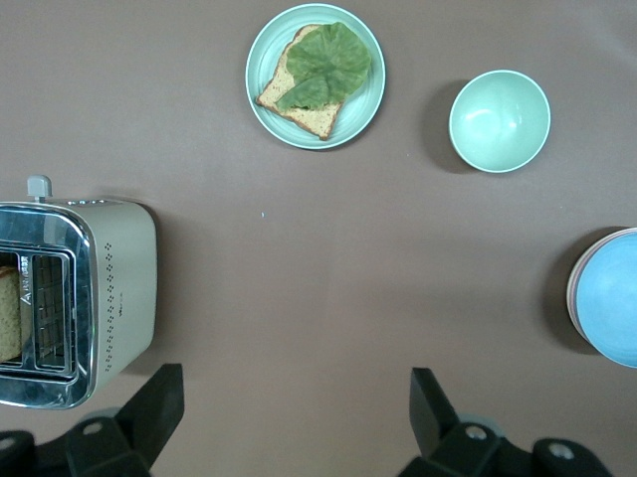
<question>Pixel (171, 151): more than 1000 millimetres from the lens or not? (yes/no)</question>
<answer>No</answer>
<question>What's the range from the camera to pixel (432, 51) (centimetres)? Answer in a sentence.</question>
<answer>The z-distance from the camera to pixel (432, 51) is 55.9 centimetres.</answer>
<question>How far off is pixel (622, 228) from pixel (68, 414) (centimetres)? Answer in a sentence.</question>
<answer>In the real scene, pixel (68, 414) and pixel (622, 228) are separated by 95.0 centimetres, point to point.</answer>
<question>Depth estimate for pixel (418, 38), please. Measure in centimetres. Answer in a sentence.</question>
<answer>The estimated depth of pixel (418, 38) from the camera is 55.7 centimetres.</answer>
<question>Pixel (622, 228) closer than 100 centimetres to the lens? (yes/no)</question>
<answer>Yes</answer>
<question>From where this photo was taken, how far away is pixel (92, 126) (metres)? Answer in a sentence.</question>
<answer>From the viewpoint of this photo, pixel (92, 126) is 0.593 metres away.</answer>
